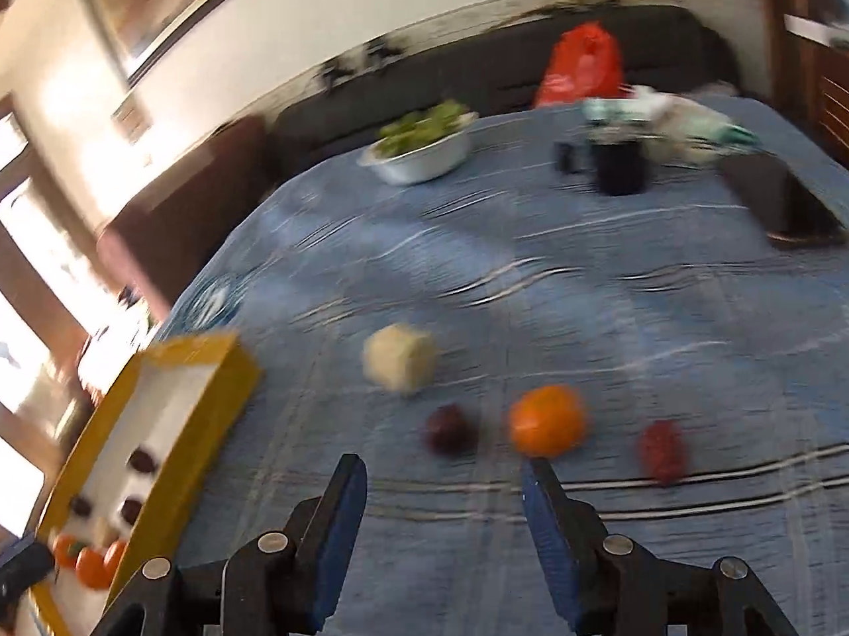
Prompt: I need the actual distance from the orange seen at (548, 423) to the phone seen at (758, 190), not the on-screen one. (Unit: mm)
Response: It comes to 278 millimetres.

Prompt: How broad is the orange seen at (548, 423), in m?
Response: Around 0.036 metres, I'd say.

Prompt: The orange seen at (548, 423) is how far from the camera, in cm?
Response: 17.8 centimetres.

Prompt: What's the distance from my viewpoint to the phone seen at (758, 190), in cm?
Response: Close to 23.8 centimetres.

